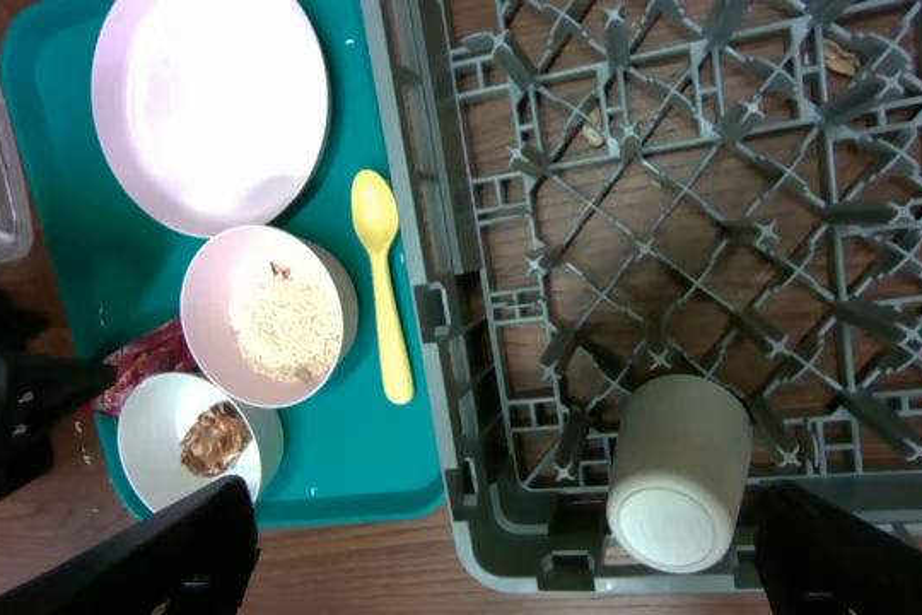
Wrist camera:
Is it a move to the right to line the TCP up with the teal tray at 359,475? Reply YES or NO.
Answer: NO.
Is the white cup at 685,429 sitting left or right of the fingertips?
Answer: I'd say right.
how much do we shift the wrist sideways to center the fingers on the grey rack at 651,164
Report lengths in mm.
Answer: Around 84 millimeters right.
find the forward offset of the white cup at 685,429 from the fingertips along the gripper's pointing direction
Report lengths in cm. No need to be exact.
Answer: The white cup at 685,429: 15 centimeters.
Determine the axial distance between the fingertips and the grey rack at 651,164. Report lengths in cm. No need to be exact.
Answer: 26 centimeters forward.
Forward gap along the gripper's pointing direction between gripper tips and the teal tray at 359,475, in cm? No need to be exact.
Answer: That'd be 25 centimeters.
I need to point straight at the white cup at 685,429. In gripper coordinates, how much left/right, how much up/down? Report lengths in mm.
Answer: Move 89 millimeters right and 98 millimeters down.
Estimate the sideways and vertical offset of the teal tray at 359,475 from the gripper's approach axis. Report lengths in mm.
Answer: Go 109 millimeters left and 216 millimeters down.
